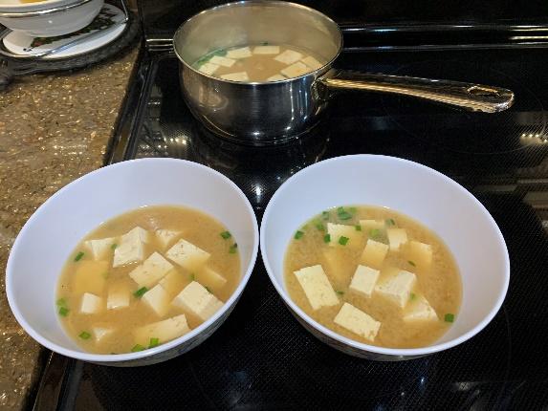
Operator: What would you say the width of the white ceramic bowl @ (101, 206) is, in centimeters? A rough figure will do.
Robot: 18 centimeters
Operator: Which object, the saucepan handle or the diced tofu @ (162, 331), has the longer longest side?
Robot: the saucepan handle
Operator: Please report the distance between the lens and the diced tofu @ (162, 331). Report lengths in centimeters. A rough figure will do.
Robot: 47 centimeters
